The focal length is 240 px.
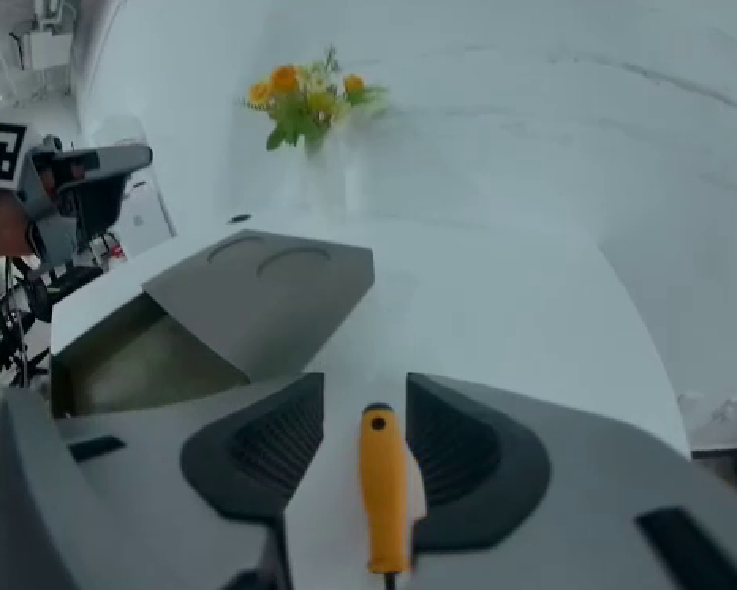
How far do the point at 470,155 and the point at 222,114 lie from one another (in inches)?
26.94

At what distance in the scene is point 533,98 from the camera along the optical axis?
0.784ft

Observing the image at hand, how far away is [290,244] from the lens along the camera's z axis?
10.71 inches

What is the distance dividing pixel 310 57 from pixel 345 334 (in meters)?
0.524

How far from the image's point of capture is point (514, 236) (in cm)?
35.6

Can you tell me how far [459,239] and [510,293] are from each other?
0.472ft

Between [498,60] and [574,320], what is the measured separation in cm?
37.1

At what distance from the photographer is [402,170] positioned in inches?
15.79

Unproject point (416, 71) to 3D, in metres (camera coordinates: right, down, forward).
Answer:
(0.082, -0.360, 0.286)

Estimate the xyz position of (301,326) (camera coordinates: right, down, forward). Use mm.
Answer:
(-54, 26, 192)

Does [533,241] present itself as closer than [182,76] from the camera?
Yes

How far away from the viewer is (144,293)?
0.730 ft

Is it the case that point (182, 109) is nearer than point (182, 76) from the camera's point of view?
No

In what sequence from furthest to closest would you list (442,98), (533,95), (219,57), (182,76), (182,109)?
(182,109) > (182,76) > (219,57) > (442,98) > (533,95)

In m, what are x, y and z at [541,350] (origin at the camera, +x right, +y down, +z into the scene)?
(0.152, 0.053, 0.187)

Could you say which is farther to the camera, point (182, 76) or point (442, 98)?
point (182, 76)

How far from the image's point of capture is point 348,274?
0.230 metres

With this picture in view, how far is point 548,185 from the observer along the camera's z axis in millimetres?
304

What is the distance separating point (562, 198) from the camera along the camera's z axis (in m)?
0.303

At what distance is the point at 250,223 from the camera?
0.502 meters

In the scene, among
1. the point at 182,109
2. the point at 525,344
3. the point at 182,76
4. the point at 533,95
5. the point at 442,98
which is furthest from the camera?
the point at 182,109

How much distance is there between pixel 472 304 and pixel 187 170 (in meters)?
1.069

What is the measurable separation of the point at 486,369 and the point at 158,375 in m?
0.305
